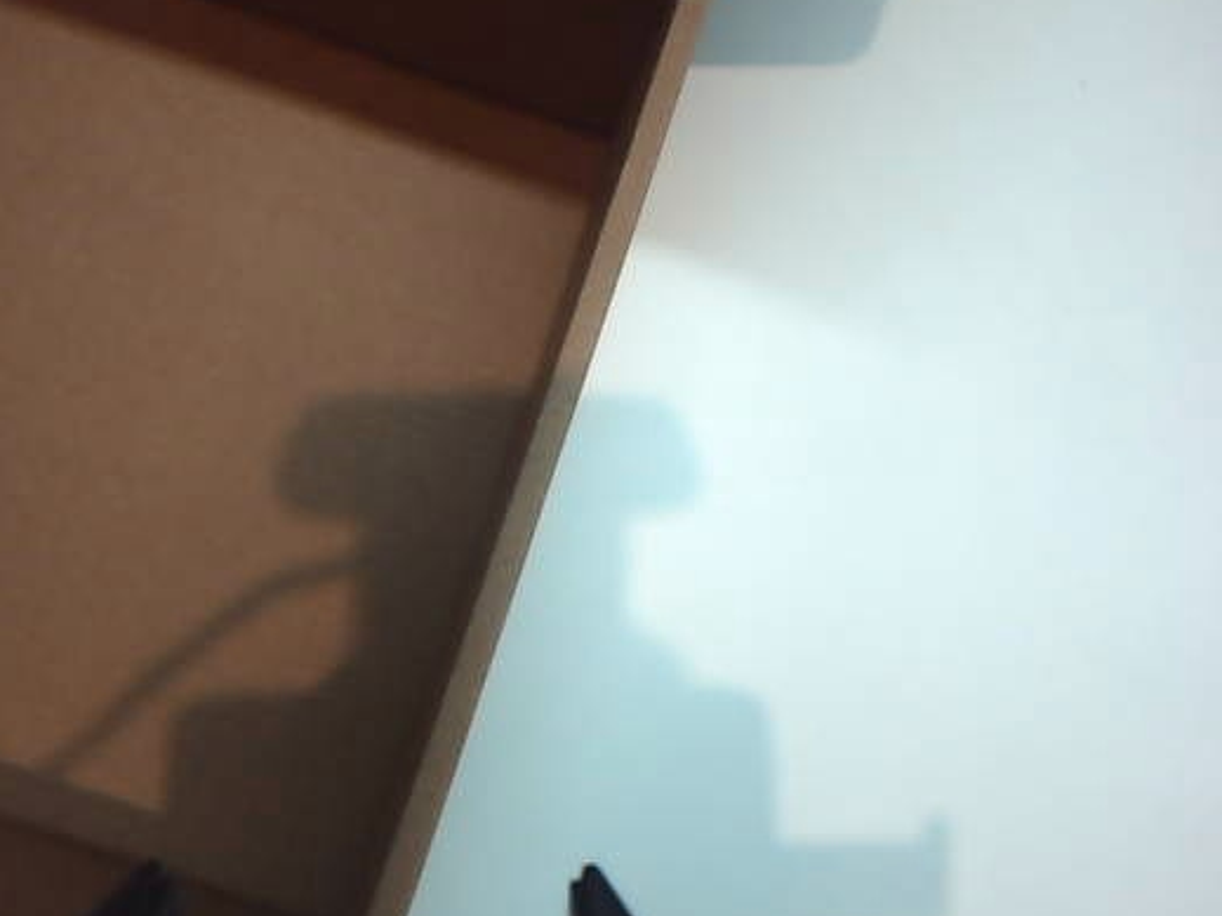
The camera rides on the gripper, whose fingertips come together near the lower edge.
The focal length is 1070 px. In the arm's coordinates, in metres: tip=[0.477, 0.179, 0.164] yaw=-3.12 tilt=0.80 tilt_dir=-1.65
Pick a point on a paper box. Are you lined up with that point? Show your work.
Paper box: pixel (224, 234)
Where the gripper would land, going straight down: (377, 848)
Gap right in the image: about -0.038 m
Gap up in the image: about 0.124 m
Image right, in the arm's axes = (cos(yaw), sin(yaw)) = (cos(-3.12), sin(-3.12)) = (-1.000, -0.022)
Image up, in the arm's axes = (-sin(yaw), cos(yaw)) = (0.022, -1.000)
Move = gap right * image right + gap up * image up = -0.038 * (-1.000, -0.022) + 0.124 * (0.022, -1.000) = (0.041, -0.123) m
Goal = tip + move = (0.477, 0.179) + (0.041, -0.123) = (0.518, 0.056) m
Length of the move = sqrt(0.041^2 + (-0.123)^2) = 0.130 m
Lined up (within 0.02 m)? 0.130 >= 0.02, so no
